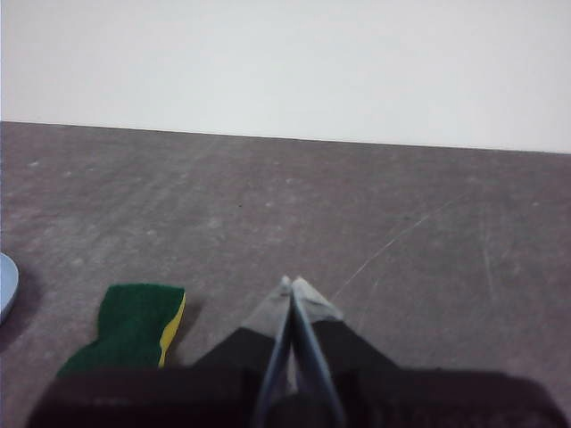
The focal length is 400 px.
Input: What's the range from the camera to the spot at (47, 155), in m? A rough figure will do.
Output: 0.71 meters
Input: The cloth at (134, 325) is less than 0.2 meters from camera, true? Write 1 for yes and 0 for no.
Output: 0
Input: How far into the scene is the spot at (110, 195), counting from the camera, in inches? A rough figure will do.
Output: 23 inches
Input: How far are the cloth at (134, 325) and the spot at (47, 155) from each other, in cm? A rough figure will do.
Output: 53 centimeters
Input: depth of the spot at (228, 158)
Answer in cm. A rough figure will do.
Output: 72 centimeters
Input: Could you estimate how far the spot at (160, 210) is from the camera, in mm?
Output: 546 millimeters
